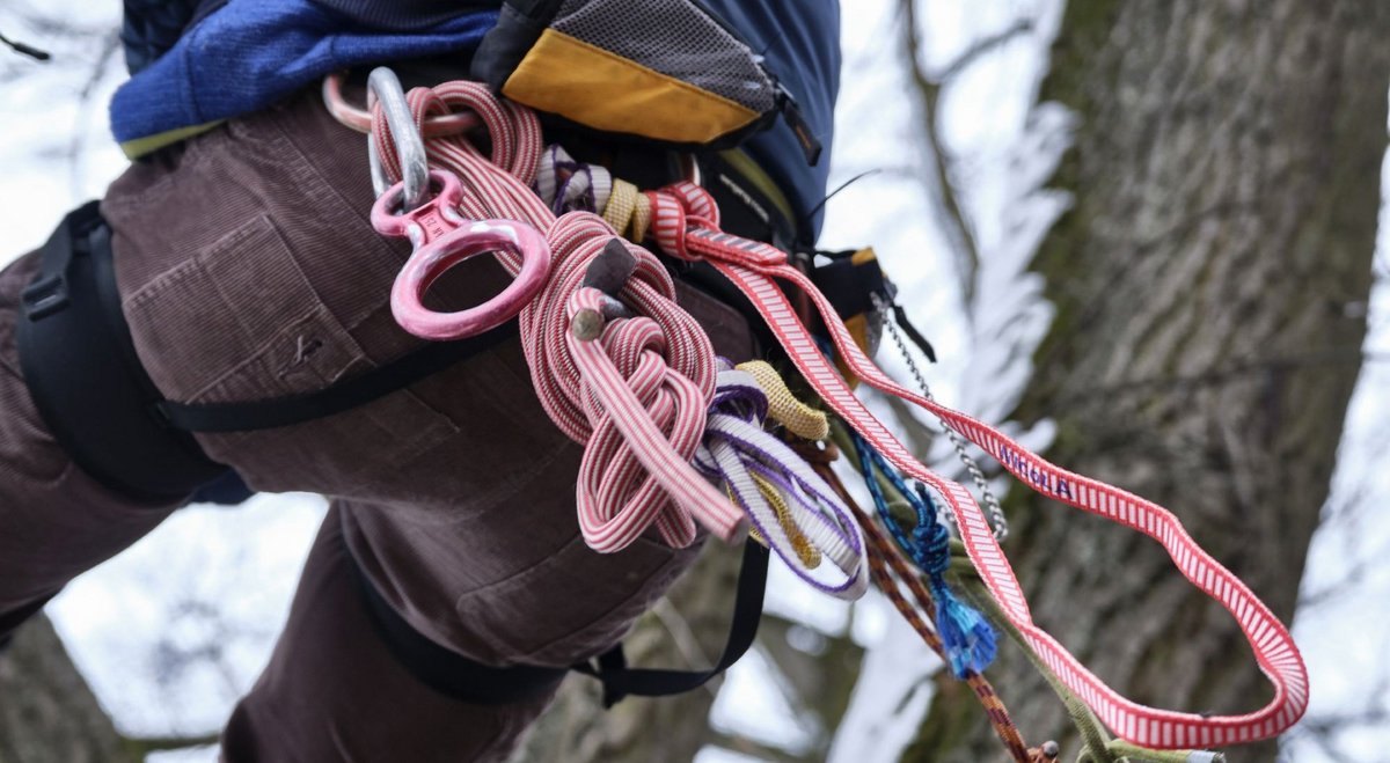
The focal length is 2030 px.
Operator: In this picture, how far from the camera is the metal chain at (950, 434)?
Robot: 117.7 centimetres
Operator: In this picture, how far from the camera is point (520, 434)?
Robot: 110.5 centimetres
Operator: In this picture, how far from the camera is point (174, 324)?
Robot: 108.8 centimetres
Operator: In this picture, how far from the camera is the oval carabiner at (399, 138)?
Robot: 102.8 centimetres
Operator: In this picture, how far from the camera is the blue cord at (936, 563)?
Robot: 111.6 centimetres
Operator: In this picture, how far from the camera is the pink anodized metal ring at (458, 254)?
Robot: 98.3 centimetres
